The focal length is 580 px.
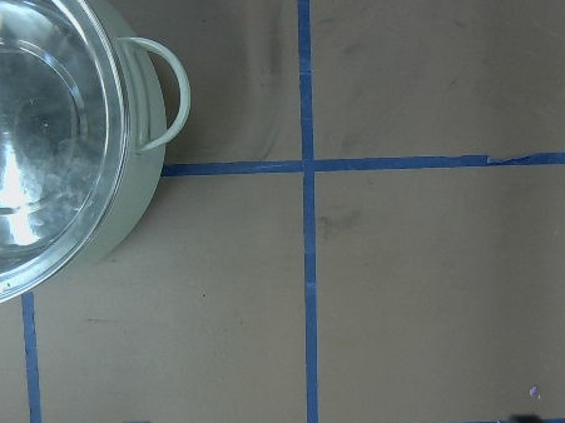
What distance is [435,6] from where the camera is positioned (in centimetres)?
47.0

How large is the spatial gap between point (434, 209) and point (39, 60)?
1.050 feet

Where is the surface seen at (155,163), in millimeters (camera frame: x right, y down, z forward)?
(-86, -33, 396)

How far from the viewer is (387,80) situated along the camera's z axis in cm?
47.6

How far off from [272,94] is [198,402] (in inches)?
10.71

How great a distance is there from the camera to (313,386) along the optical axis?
50.3cm

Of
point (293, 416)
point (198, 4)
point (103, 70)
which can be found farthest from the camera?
point (293, 416)

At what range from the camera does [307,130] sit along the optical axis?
0.480 meters

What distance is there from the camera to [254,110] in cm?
47.8

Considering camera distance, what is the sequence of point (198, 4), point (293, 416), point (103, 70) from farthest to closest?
point (293, 416) > point (198, 4) > point (103, 70)

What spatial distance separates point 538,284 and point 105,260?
0.369 metres

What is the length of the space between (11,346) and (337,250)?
0.291 meters

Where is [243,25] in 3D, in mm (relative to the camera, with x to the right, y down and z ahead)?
(-32, -151, 471)

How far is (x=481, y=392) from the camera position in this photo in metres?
0.505

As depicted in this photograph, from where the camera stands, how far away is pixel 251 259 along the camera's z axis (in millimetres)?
491

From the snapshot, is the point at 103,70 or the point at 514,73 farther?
the point at 514,73

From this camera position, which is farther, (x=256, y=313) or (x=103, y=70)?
(x=256, y=313)

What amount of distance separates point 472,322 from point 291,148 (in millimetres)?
217

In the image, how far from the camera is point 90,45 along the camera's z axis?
13.37 inches

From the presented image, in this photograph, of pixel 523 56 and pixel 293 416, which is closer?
pixel 523 56

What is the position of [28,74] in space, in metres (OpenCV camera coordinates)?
(-0.158, -0.085, 0.360)

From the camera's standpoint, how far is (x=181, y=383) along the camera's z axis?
1.648 feet

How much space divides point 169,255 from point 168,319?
0.056 metres
